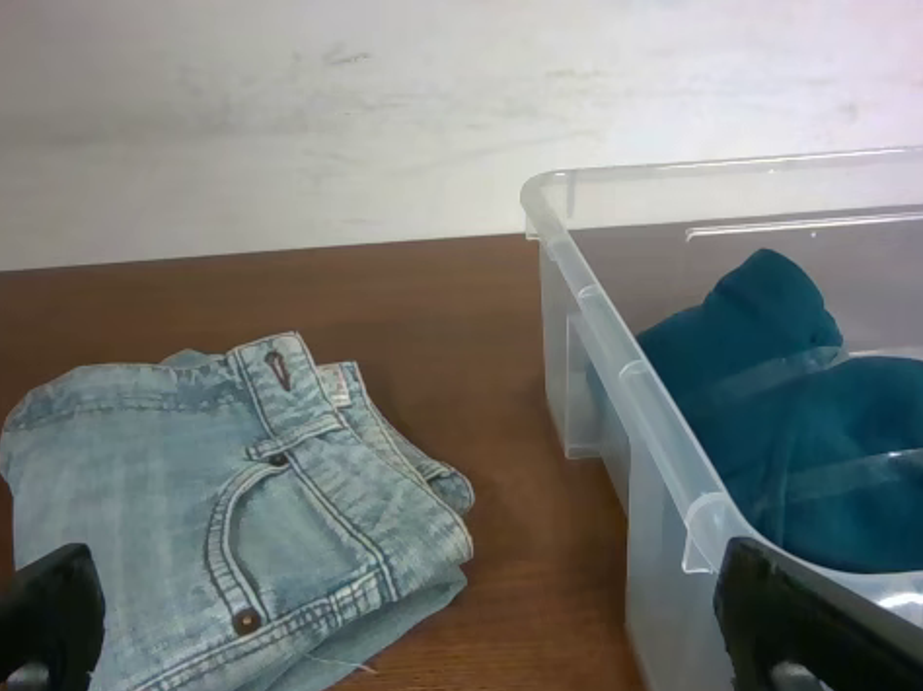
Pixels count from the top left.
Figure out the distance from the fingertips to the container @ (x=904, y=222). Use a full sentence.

From the fingertips, the distance to the container @ (x=904, y=222) comes to 40 centimeters.

